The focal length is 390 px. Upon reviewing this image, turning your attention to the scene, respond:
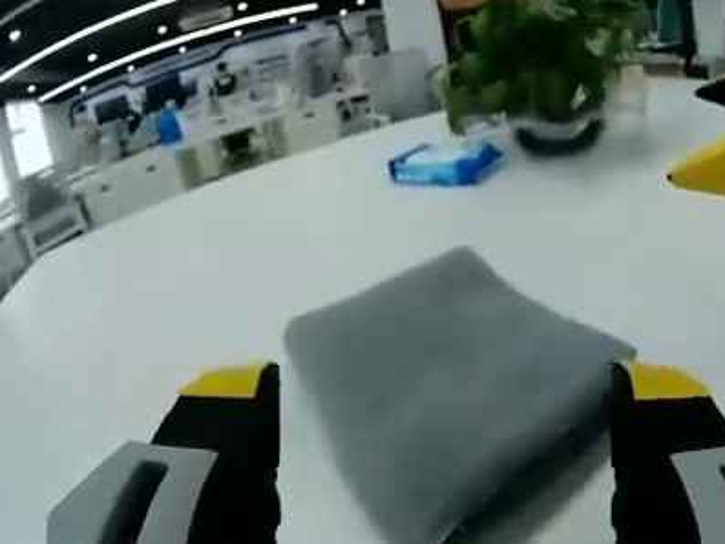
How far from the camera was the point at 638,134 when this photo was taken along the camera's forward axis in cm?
57.7

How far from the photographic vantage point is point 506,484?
15.3 centimetres

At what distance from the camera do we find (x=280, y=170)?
0.937 metres

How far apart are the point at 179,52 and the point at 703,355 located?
20.096 ft

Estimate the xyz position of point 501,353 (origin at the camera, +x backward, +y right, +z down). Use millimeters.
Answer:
(-212, 78, 49)

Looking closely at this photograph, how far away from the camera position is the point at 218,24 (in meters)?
4.481

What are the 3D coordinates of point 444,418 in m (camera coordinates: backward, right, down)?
(-0.189, 0.039, 0.078)

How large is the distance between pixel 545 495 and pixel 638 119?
631 millimetres

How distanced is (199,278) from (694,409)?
52.6 cm

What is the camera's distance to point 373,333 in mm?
249

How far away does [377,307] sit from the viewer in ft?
0.877

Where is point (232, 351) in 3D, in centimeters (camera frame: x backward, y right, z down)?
(-34.4, -12.2, 7.7)

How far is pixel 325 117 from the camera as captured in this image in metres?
2.615

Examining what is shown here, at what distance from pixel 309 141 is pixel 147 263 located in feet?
7.306

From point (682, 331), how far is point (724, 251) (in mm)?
134

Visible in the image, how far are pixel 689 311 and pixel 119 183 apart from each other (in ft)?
9.324

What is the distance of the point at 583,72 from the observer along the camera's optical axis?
1.449ft

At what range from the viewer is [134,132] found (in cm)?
464.1

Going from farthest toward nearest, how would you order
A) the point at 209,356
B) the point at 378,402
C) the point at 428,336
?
the point at 209,356 → the point at 428,336 → the point at 378,402

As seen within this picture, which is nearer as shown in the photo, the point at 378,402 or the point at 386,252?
the point at 378,402

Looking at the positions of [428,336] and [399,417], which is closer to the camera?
[399,417]

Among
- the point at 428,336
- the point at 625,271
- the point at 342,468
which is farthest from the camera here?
the point at 625,271

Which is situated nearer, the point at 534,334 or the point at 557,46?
the point at 534,334
